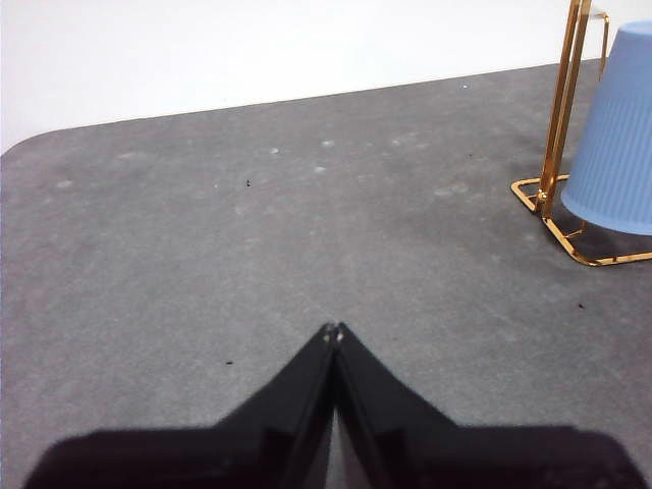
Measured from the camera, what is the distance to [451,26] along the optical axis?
685mm

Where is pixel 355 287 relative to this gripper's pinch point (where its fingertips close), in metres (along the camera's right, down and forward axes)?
(0.015, 0.003, 0.193)

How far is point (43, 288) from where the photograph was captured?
36.1 cm

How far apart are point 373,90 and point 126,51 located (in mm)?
354

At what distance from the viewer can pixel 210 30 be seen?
0.65 meters

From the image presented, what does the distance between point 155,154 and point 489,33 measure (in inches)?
20.19

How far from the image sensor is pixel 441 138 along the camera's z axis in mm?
528

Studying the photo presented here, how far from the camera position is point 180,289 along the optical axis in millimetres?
343

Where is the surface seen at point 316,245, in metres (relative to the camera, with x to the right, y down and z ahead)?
(-0.014, 0.000, 0.375)

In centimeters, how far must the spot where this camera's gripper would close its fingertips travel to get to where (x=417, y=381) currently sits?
13.9

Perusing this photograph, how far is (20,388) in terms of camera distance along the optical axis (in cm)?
27.8

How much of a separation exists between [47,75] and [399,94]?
19.65 inches

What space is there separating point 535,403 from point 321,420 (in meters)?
0.17

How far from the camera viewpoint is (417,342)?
0.28 m

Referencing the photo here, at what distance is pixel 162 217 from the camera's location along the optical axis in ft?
1.43

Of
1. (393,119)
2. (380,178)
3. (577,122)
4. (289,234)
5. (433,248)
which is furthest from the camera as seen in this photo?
(393,119)

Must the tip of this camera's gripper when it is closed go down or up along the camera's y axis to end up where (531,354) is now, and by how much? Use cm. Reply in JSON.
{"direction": "down", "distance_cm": 3.5}

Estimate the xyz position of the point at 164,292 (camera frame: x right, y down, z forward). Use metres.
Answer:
(-0.124, 0.035, 0.341)

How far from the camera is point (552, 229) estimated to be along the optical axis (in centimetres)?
35.4

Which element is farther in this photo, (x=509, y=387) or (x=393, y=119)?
(x=393, y=119)

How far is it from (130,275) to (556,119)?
1.110ft

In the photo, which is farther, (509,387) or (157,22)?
(157,22)

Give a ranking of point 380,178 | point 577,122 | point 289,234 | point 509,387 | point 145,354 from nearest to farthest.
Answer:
point 509,387 < point 145,354 < point 289,234 < point 380,178 < point 577,122

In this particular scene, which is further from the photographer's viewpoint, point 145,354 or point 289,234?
point 289,234

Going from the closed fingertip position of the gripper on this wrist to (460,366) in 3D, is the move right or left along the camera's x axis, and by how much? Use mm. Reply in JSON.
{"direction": "right", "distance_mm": 72}

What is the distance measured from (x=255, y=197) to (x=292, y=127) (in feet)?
0.61

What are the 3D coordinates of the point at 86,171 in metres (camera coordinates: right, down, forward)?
(-0.291, -0.087, 0.547)
